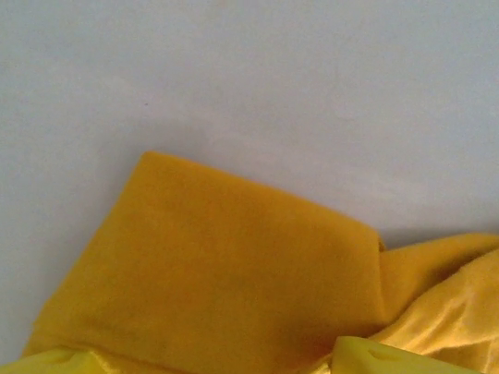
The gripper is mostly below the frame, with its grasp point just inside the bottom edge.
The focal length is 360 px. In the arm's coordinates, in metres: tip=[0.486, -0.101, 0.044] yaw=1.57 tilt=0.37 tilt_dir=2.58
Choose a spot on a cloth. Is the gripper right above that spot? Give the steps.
Cloth: at (215, 288)
Where the gripper would land: (220, 354)
Error right in the picture ~ 0.000 m
Error up in the picture ~ 0.016 m
Picture right, in the arm's axes = (cos(yaw), sin(yaw)) = (cos(1.57), sin(1.57)) = (0.001, 1.000)
Picture up, in the arm's axes = (-sin(yaw), cos(yaw)) = (-1.000, 0.001)
Move = error right * picture right + error up * picture up = 0.000 * (0.001, 1.000) + 0.016 * (-1.000, 0.001) = (-0.016, 0.000) m
Goal = tip + move = (0.486, -0.101) + (-0.016, 0.000) = (0.470, -0.101) m
Distance to move = sqrt((-0.016)**2 + 0.000**2) = 0.016 m
Lined up (within 0.02 m)? 0.016 < 0.02, so yes
